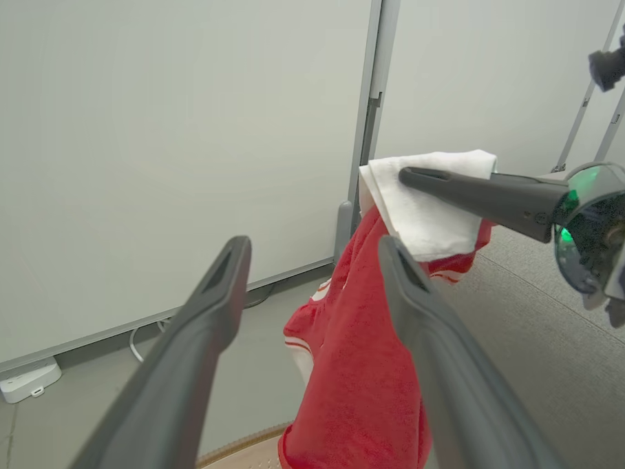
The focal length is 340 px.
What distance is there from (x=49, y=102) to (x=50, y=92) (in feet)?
0.04

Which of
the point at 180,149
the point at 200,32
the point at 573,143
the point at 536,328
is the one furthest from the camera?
the point at 573,143

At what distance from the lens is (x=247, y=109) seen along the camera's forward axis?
60.3 centimetres

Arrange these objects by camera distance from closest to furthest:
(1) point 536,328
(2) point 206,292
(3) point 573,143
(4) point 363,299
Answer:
(2) point 206,292 < (4) point 363,299 < (1) point 536,328 < (3) point 573,143

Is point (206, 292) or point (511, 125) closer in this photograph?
point (206, 292)

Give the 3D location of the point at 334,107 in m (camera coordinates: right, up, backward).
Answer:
(0.046, 0.267, -0.696)

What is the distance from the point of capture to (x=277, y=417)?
1.989 feet

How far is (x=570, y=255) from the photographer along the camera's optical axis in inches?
5.19

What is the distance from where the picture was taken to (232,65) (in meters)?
0.56

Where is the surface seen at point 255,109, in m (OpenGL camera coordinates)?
(-0.106, 0.229, -0.611)

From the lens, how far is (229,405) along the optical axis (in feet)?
2.05

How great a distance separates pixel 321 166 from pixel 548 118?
0.95m

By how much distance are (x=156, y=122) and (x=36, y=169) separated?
0.593ft

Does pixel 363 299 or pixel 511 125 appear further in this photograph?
pixel 511 125

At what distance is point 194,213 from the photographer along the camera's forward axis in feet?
2.11

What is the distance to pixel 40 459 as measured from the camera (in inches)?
20.82

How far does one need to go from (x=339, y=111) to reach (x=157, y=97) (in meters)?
0.35

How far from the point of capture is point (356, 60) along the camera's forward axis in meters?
0.67

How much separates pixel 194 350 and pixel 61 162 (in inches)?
22.19

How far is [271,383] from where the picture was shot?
0.67 m

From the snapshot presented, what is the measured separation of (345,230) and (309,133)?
0.939 feet

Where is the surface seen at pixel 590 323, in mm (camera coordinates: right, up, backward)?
(319, -103, -370)

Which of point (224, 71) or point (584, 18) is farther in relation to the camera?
point (584, 18)
